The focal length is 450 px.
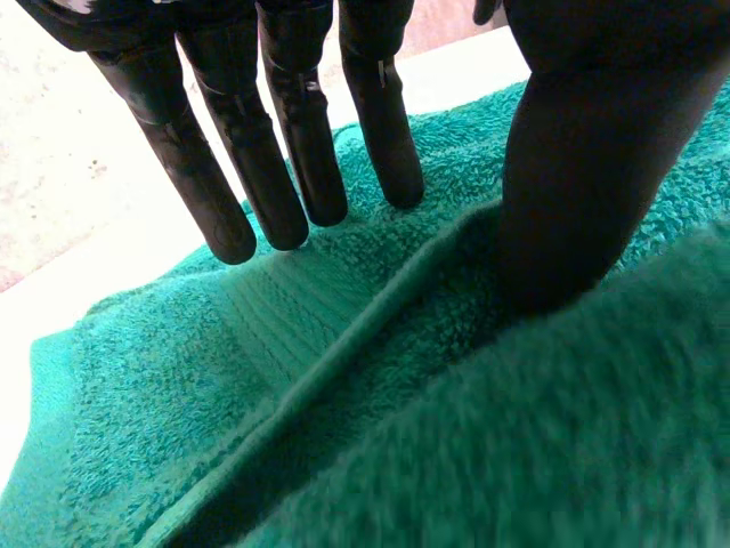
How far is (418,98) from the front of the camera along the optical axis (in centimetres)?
47.1

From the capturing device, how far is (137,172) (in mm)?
650

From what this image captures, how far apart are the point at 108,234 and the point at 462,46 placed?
1.756 ft

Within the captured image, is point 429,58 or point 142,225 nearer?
point 142,225

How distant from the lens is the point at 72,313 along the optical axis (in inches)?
13.26

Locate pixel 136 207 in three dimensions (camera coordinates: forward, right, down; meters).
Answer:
(0.650, -0.335, -0.103)

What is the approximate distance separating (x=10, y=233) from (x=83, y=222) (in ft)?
0.268

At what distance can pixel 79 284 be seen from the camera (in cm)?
40.2

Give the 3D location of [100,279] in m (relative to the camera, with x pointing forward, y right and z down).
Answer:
(0.388, -0.231, 0.001)

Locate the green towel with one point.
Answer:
(343, 434)

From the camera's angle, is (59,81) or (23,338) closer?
(23,338)

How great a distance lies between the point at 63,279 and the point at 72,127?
9.94 inches

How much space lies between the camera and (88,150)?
23.65 inches

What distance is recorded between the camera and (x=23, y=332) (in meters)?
0.349

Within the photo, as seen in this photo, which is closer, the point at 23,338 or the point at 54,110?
the point at 23,338

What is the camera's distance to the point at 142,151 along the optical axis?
65.3cm

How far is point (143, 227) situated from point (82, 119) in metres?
0.221

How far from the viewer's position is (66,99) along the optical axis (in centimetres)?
57.9
